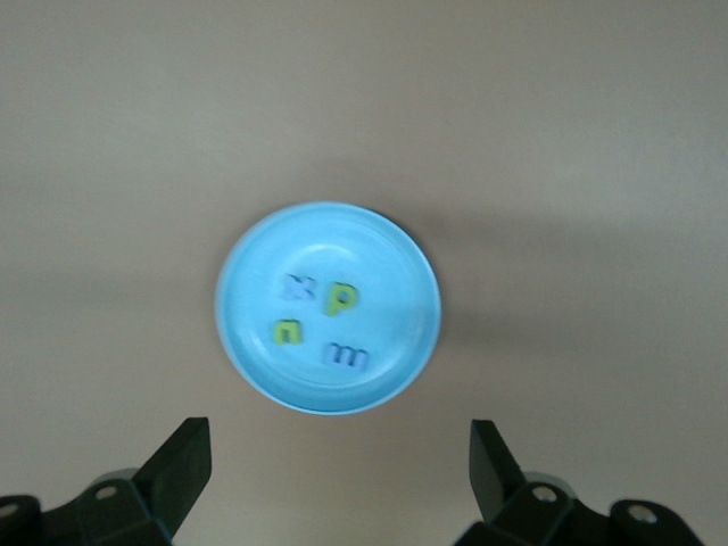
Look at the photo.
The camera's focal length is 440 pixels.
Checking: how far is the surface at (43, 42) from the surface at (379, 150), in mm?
about 296 millimetres
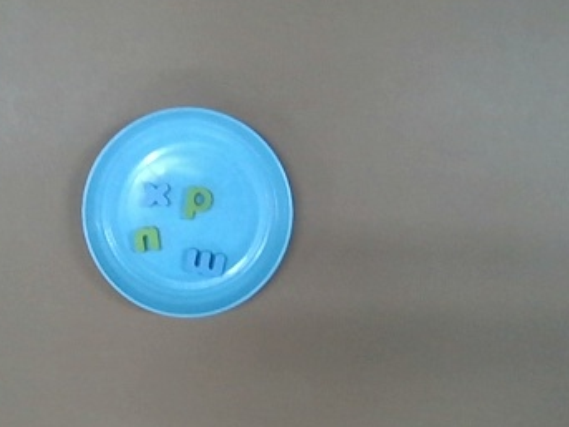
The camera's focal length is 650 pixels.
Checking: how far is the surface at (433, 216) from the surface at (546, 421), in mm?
about 249 millimetres
